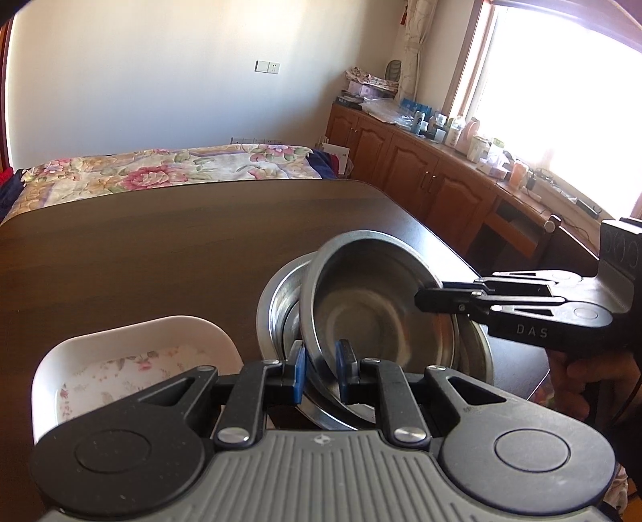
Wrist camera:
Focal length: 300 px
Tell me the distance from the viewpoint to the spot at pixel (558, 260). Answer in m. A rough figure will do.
0.61 m
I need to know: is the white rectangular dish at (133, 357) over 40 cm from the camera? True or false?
False
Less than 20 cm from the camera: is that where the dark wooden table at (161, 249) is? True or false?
False
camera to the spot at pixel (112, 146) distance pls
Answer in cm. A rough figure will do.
153 cm
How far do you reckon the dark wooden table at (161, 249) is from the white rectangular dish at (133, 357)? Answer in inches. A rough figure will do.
6 in
